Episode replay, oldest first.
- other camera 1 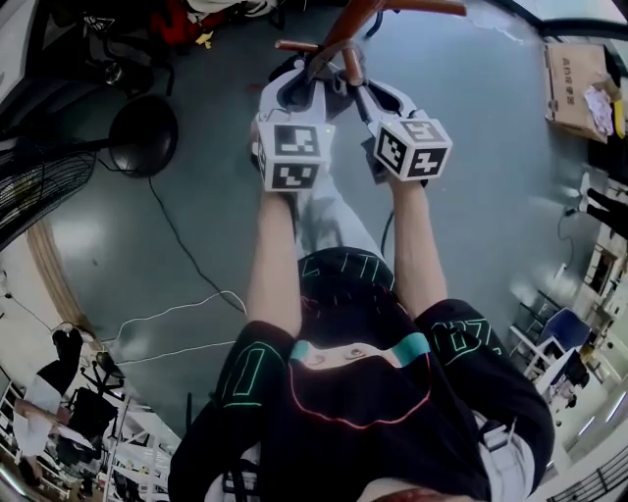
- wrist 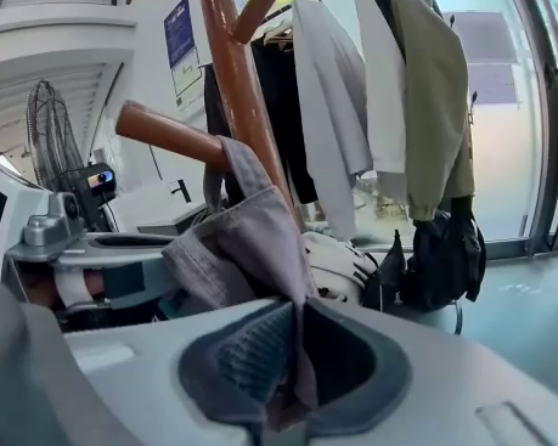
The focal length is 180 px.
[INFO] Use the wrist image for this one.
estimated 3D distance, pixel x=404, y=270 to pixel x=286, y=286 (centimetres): 85.0
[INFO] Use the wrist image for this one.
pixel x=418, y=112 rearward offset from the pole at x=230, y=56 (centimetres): 16.3
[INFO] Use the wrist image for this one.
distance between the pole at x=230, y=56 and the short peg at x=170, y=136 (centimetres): 8.0
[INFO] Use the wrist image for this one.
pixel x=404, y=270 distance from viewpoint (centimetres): 71.5
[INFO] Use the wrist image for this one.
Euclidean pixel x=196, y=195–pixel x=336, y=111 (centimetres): 111.6
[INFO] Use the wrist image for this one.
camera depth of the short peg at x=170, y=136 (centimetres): 8.3
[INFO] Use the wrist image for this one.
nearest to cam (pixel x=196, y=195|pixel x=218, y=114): pixel x=218, y=114
